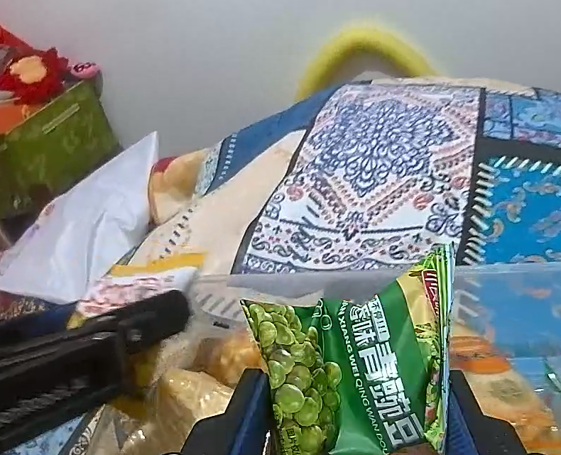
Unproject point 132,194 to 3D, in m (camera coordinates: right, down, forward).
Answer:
(-0.276, -0.064, 0.785)

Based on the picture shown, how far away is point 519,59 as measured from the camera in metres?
0.998

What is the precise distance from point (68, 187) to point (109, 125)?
0.349 m

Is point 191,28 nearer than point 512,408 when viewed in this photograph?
No

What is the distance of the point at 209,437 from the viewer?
0.085 meters

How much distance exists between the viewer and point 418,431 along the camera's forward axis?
0.095 metres

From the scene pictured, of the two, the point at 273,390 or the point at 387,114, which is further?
the point at 387,114

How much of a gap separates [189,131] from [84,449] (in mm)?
1378

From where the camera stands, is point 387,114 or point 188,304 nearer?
point 188,304

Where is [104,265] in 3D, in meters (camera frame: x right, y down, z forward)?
(-0.311, 0.060, 0.727)

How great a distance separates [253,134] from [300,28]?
735 millimetres

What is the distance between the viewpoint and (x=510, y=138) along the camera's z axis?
13.67 inches

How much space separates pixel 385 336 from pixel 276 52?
50.06 inches

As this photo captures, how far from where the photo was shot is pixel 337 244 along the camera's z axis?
1.100 feet

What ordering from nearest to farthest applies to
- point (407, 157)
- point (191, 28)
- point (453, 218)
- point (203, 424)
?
point (203, 424)
point (453, 218)
point (407, 157)
point (191, 28)

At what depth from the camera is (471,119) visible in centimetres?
37.4

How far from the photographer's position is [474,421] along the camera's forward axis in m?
0.081

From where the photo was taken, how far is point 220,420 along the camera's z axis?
3.58 inches

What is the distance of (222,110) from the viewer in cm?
144.1

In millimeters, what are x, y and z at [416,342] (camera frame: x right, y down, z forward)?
(34, 28, 103)

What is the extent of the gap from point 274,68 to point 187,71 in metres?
0.311

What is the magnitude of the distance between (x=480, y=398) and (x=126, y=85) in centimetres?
162.7

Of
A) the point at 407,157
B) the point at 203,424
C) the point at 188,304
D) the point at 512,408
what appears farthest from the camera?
the point at 407,157
